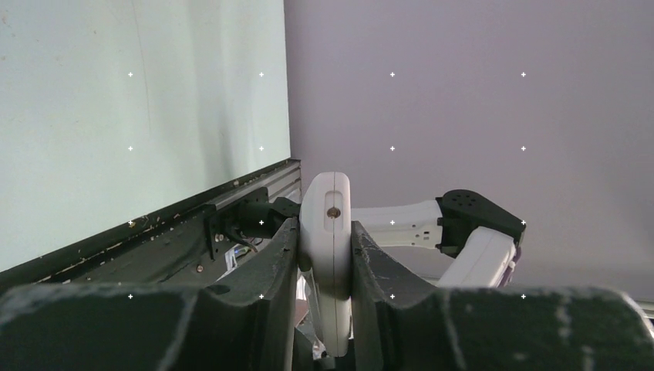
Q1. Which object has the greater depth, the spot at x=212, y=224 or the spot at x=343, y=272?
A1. The spot at x=212, y=224 is further.

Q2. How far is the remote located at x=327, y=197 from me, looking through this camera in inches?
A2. Approximately 5.4 inches.

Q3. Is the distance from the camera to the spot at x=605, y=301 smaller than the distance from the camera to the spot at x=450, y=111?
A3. Yes

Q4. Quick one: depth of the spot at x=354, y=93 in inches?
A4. Roughly 30.0 inches from the viewpoint.

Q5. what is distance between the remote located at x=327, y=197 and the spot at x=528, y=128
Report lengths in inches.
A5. I get 27.8 inches.

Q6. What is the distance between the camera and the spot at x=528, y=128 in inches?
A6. Close to 27.2 inches.

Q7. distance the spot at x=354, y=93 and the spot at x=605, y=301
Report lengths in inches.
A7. About 30.1 inches apart.

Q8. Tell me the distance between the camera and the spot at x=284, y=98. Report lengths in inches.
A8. Maybe 29.9 inches.

